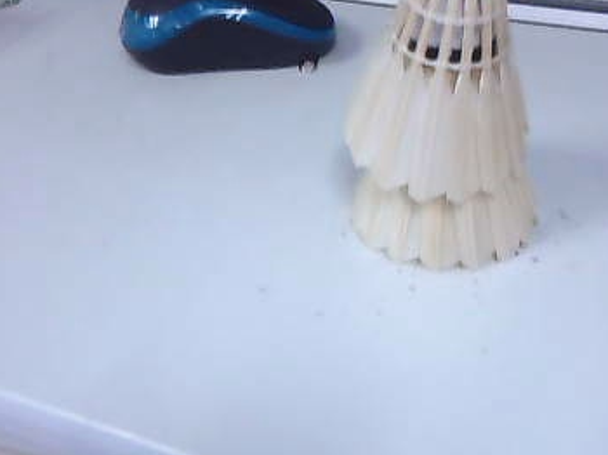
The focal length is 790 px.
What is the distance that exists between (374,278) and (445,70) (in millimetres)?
67

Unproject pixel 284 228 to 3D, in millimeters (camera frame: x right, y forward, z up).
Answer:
(-7, 271, 0)

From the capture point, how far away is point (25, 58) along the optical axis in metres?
0.395

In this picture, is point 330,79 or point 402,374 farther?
point 330,79

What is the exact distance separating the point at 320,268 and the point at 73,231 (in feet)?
0.282

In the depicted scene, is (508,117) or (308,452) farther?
(508,117)

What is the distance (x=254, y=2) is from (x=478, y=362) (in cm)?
21.4

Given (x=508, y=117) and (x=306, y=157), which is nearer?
(x=508, y=117)

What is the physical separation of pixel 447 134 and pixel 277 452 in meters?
0.101

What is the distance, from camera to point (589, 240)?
254 mm

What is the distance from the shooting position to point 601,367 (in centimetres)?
20.8

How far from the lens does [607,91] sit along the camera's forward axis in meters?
0.341

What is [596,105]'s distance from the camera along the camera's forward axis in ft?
1.086

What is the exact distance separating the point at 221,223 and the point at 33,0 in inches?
9.69

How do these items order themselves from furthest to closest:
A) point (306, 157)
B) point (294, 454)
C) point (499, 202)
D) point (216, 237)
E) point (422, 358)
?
point (306, 157) → point (216, 237) → point (499, 202) → point (422, 358) → point (294, 454)

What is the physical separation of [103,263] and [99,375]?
0.168 feet

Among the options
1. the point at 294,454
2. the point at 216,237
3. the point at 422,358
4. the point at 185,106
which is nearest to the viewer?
the point at 294,454

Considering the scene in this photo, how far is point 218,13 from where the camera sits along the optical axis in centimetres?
35.9

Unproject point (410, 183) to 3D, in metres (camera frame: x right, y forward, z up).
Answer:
(0.032, 0.235, 0.013)

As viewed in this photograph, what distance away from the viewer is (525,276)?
242mm

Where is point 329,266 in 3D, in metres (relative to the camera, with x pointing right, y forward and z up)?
(0.008, 0.253, -0.012)

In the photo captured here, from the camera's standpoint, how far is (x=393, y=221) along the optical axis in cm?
24.8

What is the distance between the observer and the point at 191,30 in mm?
361
